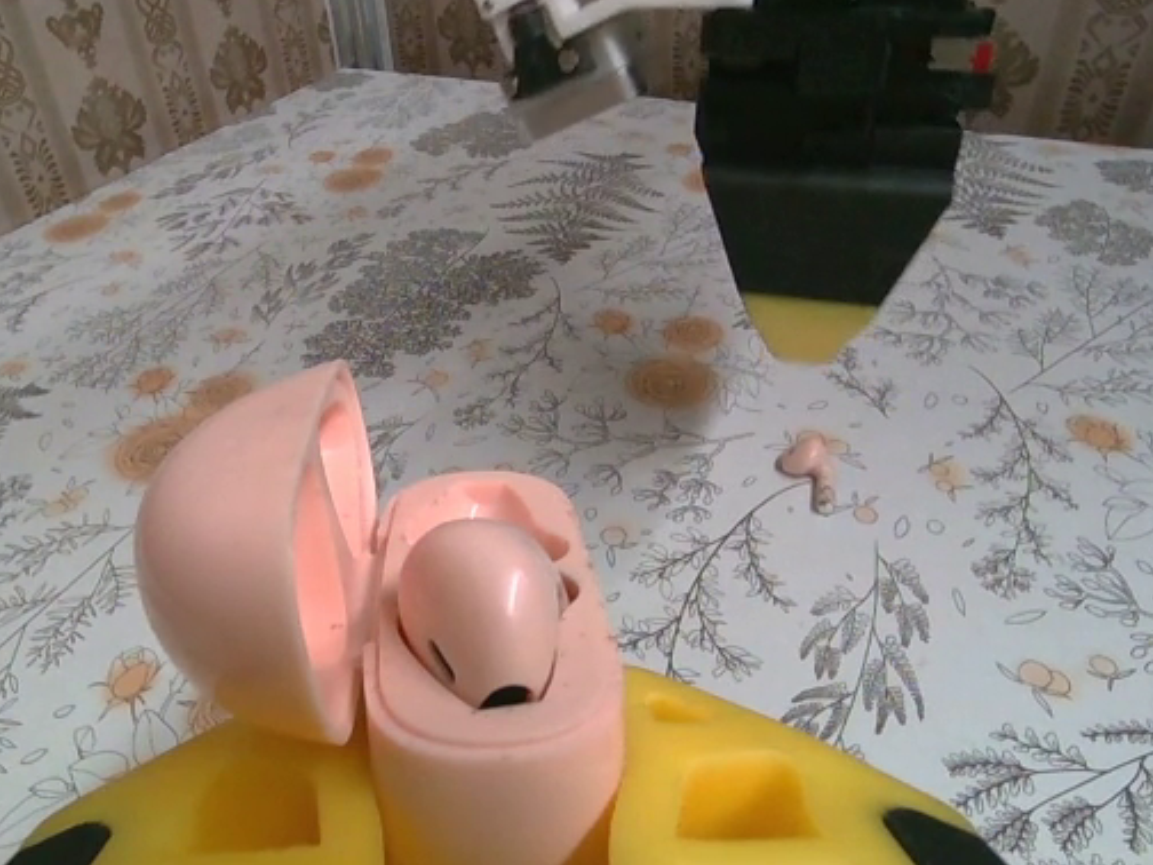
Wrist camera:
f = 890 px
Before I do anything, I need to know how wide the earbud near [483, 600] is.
1.2 cm

